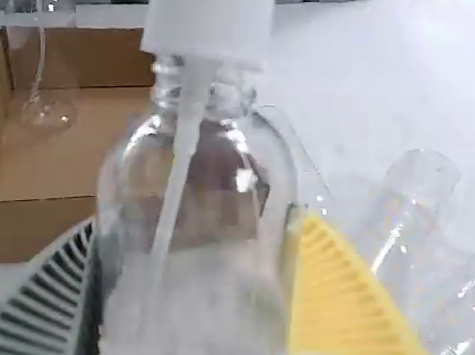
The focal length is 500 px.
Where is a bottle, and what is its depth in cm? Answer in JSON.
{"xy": [38, 4], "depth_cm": 29.4}
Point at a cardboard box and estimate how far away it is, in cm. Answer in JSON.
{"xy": [30, 176], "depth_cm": 31.2}
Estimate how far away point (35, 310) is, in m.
0.113
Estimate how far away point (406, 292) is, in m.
0.273
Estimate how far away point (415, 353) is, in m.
0.103
